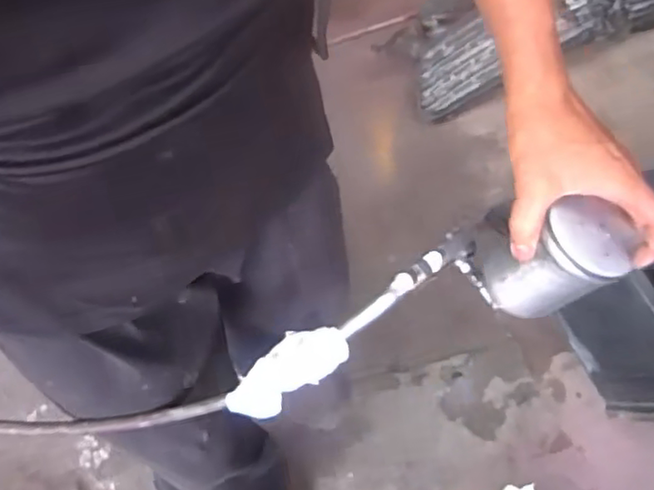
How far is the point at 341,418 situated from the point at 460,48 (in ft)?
2.925

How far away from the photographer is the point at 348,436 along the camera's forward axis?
119.8 cm

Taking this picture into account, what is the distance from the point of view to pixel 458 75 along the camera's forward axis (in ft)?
4.865

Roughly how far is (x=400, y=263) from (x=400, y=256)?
0.051 ft

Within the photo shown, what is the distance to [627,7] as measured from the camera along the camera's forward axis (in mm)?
1467

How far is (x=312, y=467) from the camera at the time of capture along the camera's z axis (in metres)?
1.172

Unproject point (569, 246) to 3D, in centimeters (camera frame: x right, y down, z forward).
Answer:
(18.0, 0.1, 47.4)

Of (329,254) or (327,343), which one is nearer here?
(327,343)

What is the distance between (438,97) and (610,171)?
3.543 ft

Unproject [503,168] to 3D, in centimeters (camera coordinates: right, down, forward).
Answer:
(41.7, -18.1, 150.2)

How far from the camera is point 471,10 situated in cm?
152.4

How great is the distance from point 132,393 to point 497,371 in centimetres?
84.0

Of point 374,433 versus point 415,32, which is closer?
point 374,433

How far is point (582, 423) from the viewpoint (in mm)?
1195

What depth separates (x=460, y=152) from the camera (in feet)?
4.837

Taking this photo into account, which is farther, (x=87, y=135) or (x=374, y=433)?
(x=374, y=433)

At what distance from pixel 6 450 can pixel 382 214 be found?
87.9 cm

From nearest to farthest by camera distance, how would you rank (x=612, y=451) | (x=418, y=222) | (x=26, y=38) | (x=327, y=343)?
(x=26, y=38) < (x=327, y=343) < (x=612, y=451) < (x=418, y=222)

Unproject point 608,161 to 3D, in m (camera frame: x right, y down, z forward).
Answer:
(0.200, -0.059, 0.454)

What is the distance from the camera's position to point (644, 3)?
1.457m

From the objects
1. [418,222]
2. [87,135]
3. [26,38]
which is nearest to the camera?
[26,38]

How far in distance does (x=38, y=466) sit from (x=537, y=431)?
0.933m

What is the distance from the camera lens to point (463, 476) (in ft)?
3.833
